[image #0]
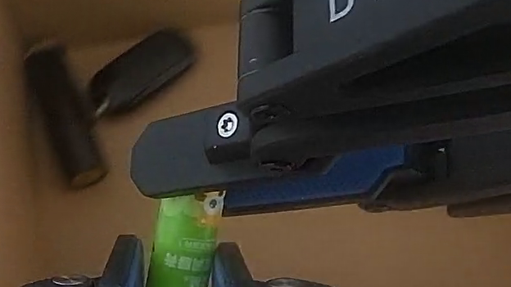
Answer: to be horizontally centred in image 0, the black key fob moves right.
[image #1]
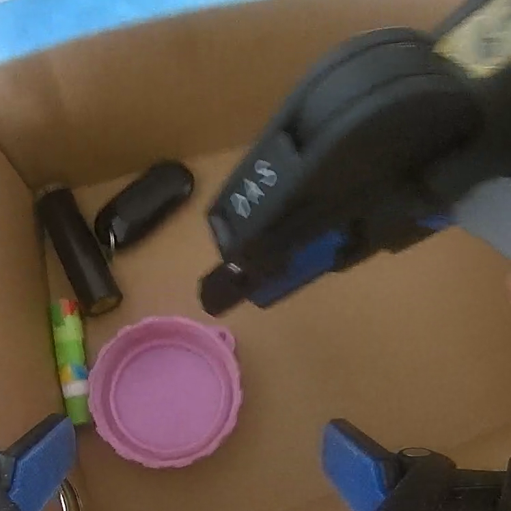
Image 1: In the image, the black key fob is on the left.
